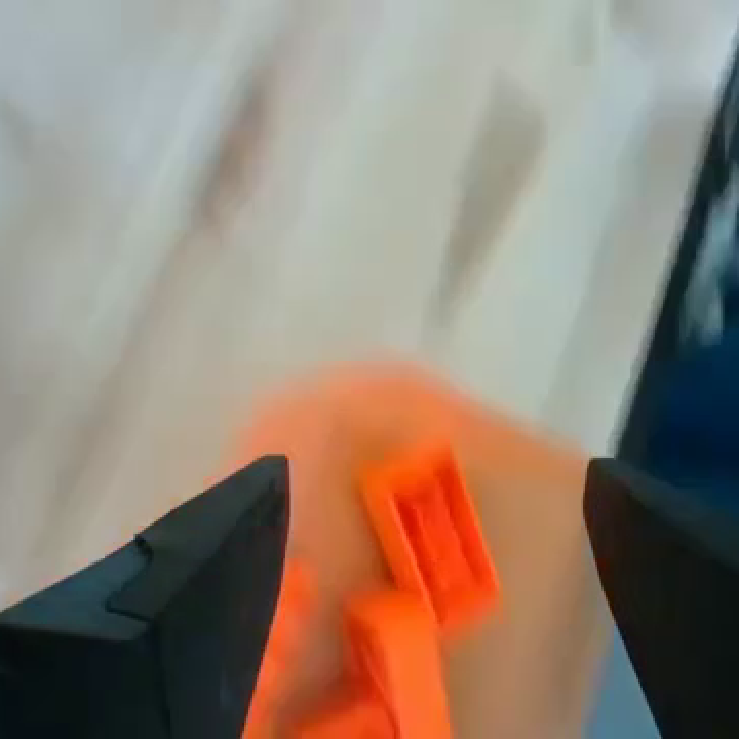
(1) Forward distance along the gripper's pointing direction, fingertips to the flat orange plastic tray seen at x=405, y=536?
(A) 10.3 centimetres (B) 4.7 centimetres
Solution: (A) 10.3 centimetres
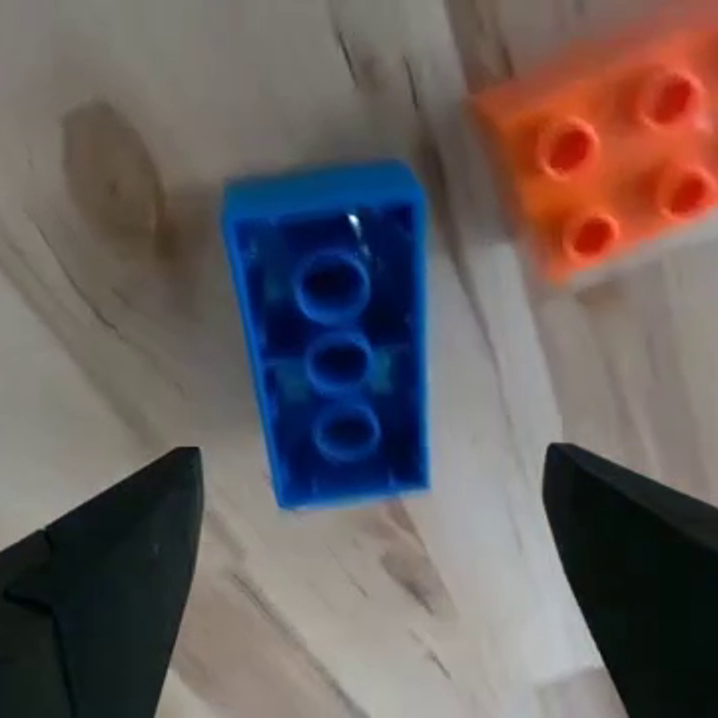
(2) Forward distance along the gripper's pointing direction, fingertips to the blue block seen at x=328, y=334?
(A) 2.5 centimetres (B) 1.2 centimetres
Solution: (B) 1.2 centimetres
